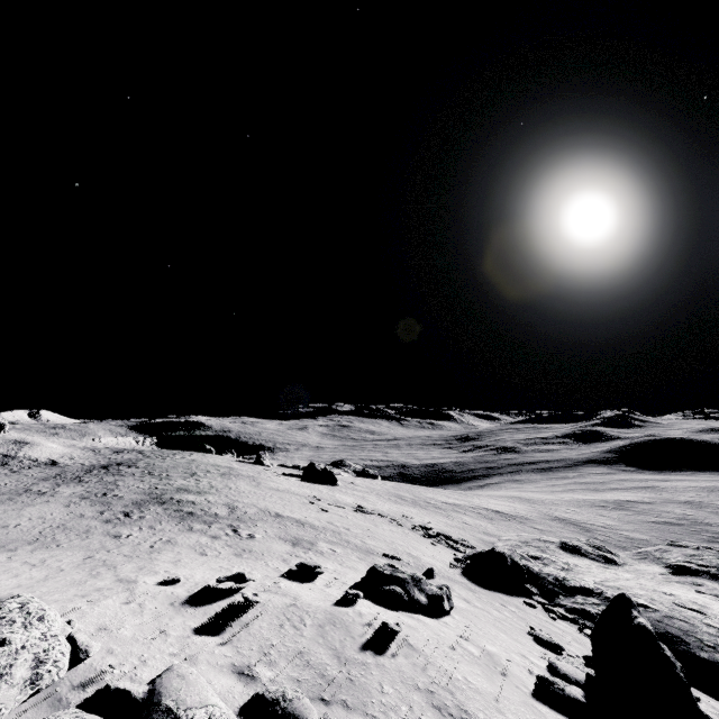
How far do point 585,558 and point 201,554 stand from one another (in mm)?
31843

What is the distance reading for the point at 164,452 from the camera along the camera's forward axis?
63.8 meters

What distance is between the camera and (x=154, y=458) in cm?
5359

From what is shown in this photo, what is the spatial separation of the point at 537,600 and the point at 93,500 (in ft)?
98.8

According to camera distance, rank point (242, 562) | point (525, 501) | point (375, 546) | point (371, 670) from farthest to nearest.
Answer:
1. point (525, 501)
2. point (375, 546)
3. point (242, 562)
4. point (371, 670)

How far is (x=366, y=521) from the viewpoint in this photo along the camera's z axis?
30344 mm

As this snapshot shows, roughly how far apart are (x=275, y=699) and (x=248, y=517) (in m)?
19.3

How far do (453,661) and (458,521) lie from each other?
36286 millimetres

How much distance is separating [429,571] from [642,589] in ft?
49.4

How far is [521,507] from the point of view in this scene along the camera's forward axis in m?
58.0

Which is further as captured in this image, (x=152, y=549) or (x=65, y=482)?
(x=65, y=482)

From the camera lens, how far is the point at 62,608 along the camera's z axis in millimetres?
7816

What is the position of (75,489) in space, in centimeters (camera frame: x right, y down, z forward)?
(-2428, 1110, 3077)

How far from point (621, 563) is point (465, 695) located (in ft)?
107

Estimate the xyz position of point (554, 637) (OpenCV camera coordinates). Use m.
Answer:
(7.77, 11.08, 14.33)

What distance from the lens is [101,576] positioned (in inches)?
427

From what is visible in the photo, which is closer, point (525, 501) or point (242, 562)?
point (242, 562)

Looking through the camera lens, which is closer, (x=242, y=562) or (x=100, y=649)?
(x=100, y=649)

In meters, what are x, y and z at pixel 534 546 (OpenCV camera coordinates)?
(15.76, 16.88, 32.44)

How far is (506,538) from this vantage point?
120 ft

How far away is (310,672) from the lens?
7164 millimetres

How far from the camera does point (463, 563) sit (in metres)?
24.0

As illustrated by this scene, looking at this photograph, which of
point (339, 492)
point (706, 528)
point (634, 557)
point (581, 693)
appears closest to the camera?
point (581, 693)
